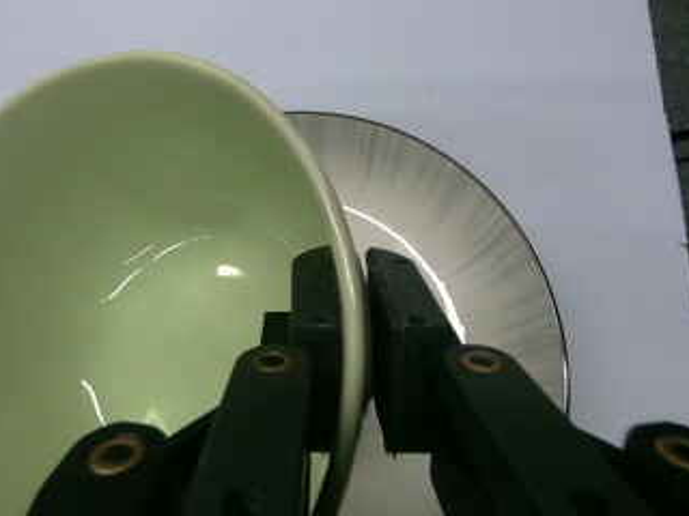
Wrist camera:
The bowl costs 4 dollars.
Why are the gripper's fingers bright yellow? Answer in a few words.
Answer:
They're black, not yellow.
How far away from the viewer does the surface at x=201, y=164 sit? I need it in mm. Digits only.
Answer:
146
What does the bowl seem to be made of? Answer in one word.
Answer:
Ceramic
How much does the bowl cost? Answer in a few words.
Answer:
4 dollars
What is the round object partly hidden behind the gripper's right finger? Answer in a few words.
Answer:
A plate with a dark rim
